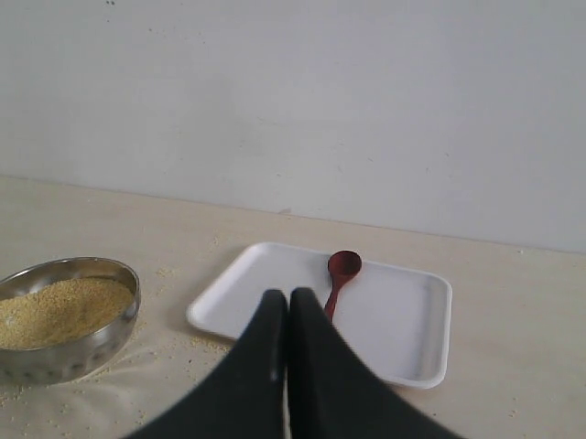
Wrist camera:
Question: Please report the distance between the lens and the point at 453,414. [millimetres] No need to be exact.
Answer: 378 mm

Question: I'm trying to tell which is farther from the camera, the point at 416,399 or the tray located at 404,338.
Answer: the tray located at 404,338

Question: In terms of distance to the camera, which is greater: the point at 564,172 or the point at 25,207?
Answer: the point at 25,207

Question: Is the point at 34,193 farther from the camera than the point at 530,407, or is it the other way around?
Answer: the point at 34,193

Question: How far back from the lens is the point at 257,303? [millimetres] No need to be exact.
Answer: 515 mm

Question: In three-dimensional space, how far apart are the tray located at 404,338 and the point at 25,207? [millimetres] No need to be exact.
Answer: 653 mm

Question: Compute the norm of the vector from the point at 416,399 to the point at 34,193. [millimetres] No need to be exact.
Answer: 742 mm

